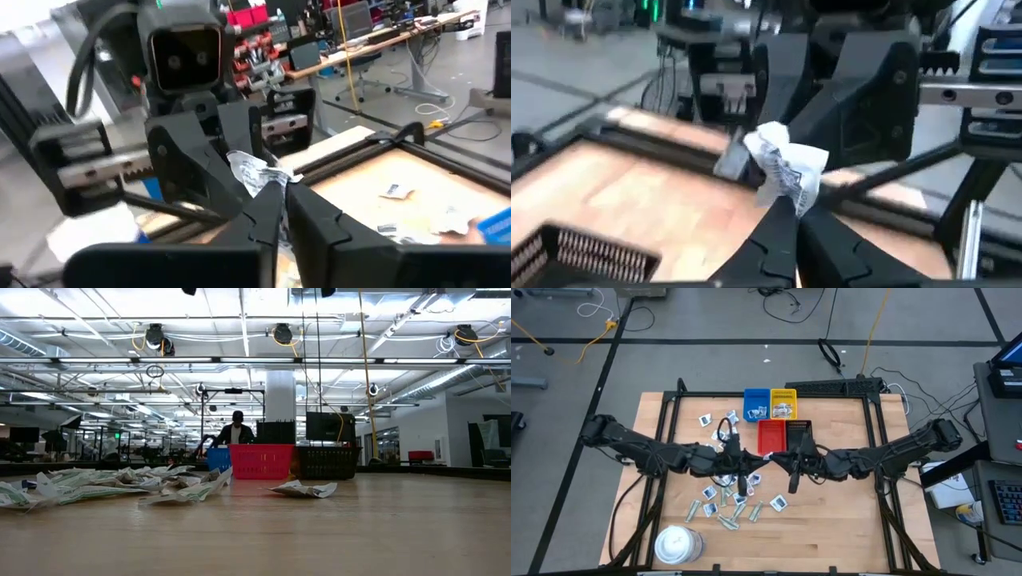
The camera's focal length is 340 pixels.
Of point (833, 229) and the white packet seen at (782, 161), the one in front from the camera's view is point (833, 229).
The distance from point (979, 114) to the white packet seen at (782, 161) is 0.12 m.
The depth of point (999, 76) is 0.15 m.
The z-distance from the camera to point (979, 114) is 0.16 m.
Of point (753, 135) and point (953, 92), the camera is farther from point (953, 92).
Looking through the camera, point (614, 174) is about 0.59 m away.
